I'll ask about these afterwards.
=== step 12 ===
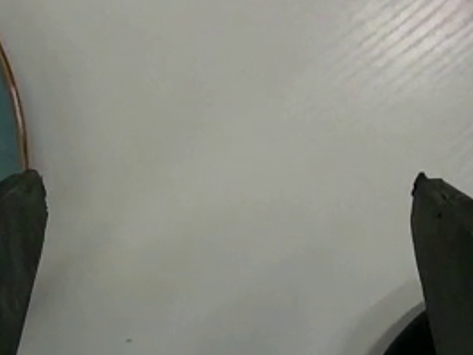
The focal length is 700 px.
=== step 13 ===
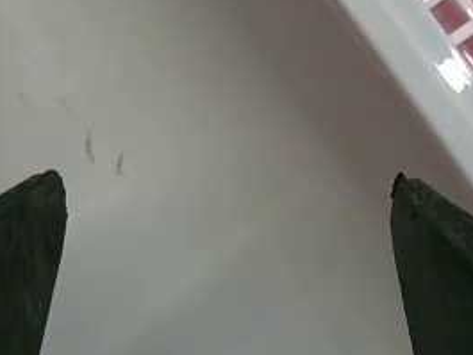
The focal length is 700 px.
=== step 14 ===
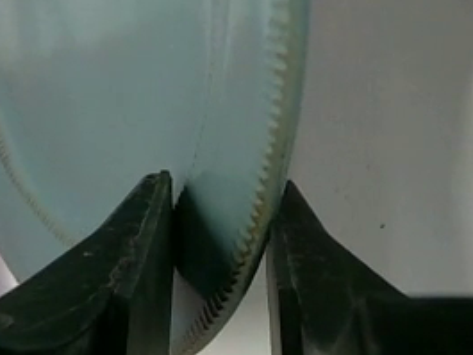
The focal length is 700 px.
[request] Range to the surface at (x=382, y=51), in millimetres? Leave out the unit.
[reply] 197
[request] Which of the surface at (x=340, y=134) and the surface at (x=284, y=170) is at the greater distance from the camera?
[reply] surface at (x=340, y=134)
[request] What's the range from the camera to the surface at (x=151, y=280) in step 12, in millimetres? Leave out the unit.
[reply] 282
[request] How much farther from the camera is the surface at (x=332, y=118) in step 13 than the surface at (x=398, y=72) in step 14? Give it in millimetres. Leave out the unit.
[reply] 119
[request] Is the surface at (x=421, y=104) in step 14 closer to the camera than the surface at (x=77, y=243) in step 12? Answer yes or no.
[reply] yes
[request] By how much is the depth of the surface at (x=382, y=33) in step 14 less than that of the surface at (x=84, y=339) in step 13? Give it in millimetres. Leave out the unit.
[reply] 132
